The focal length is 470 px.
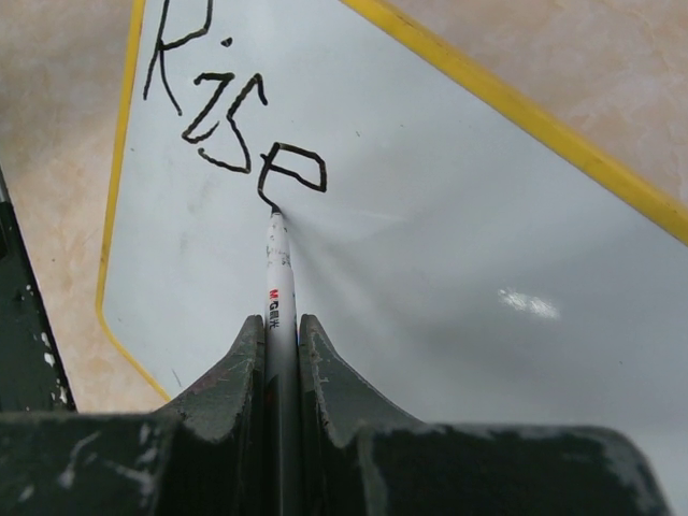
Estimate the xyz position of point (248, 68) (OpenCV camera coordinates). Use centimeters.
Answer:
(-3.4, -6.8, 16.4)

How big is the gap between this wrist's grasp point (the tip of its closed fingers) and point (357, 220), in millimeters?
45

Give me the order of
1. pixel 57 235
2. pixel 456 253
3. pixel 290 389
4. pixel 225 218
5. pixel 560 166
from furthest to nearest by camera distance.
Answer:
pixel 57 235 → pixel 225 218 → pixel 456 253 → pixel 560 166 → pixel 290 389

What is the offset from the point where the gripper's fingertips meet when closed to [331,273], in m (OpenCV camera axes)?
(0.013, -0.015, 0.033)

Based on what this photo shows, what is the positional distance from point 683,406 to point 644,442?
1.6cm

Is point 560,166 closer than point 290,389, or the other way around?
point 290,389

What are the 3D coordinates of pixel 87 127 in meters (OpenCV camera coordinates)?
(-0.222, -0.113, 0.383)

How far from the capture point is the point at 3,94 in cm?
39.5

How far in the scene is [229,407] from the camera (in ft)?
0.252

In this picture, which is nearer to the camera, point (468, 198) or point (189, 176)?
point (468, 198)

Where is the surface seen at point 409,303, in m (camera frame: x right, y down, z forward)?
(0.023, 0.016, 0.167)

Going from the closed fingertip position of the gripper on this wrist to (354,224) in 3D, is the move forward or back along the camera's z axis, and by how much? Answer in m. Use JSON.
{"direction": "forward", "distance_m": 0.019}

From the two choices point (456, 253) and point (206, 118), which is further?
point (206, 118)

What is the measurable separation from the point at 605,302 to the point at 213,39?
15.4 centimetres

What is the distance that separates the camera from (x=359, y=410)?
0.077 meters

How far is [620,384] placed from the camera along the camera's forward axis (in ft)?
0.452

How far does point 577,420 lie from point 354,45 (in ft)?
0.435

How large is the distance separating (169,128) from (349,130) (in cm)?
9.1

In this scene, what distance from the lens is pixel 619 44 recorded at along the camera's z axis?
0.354 meters

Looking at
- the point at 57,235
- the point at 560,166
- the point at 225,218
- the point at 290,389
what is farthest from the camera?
the point at 57,235

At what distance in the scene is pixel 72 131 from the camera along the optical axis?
38.3 centimetres

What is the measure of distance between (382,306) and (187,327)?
13.0 centimetres

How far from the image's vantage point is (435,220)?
14.9 centimetres

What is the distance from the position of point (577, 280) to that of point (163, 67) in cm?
16.9

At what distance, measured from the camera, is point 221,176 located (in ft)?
0.632

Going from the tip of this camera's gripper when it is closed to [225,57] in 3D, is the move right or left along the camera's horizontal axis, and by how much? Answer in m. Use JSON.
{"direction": "left", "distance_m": 0.026}

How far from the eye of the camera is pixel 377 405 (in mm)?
80
